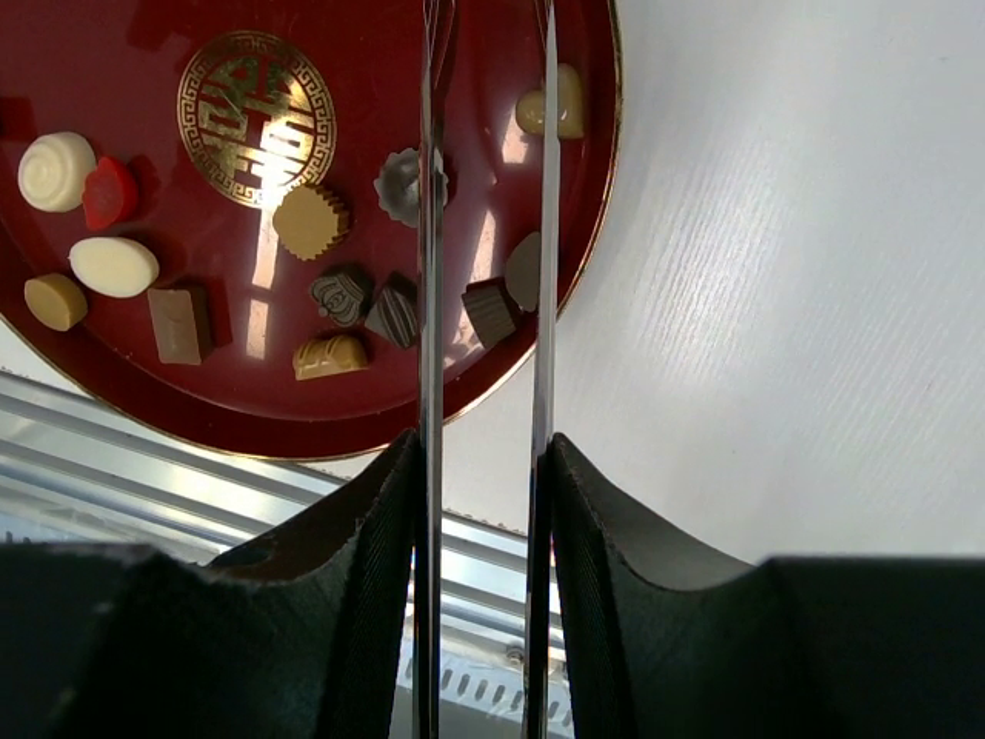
<question>With sorted(objs, key=lambda o: -o.x), would the red plate at (94, 68) appear before or after a detection at the image's centre column?</question>
<answer>after</answer>
<question>The red plate at (94, 68) would fall on which page of a book spread, right or left, if the image is printed mirrored?</question>
<answer>right</answer>
